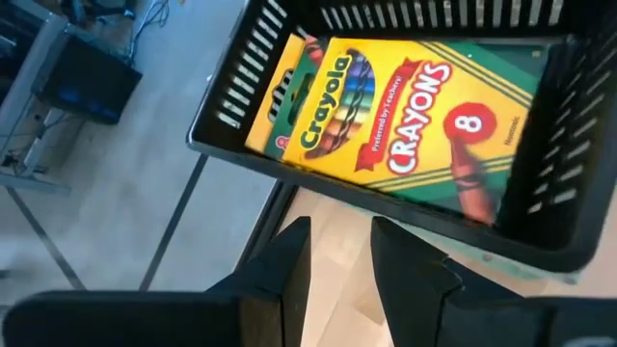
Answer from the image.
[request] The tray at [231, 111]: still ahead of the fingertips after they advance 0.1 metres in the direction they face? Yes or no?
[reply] no
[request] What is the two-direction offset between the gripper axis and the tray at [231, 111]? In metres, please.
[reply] 0.052 left and 0.032 up
